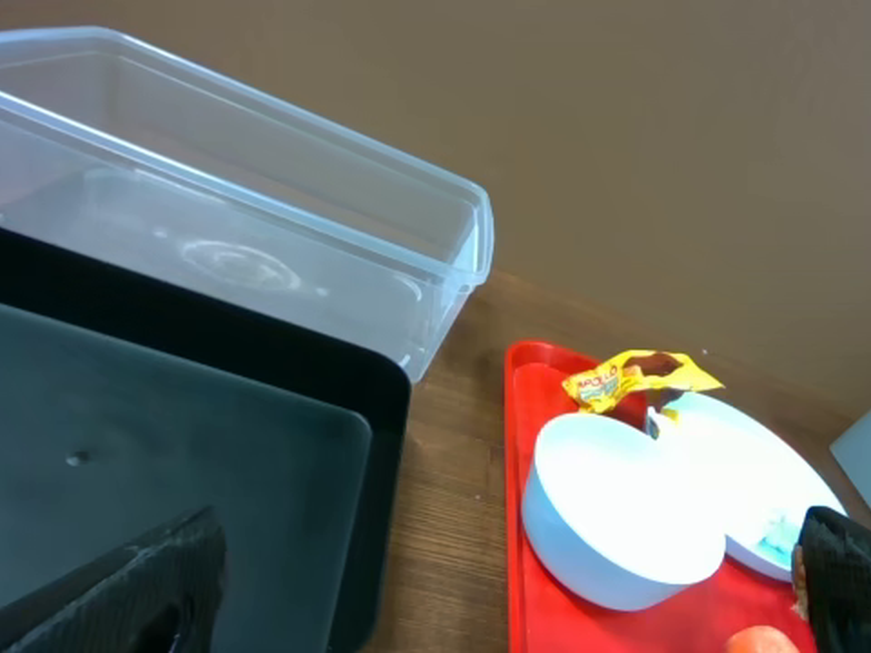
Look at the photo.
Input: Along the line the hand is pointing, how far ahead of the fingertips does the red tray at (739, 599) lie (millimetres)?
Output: around 180 mm
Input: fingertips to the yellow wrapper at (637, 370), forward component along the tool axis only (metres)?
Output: around 0.307 m
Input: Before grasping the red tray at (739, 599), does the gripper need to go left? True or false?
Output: false
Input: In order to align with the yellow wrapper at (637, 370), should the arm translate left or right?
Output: right
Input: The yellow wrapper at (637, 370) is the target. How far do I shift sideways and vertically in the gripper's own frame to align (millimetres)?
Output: right 90 mm, down 148 mm
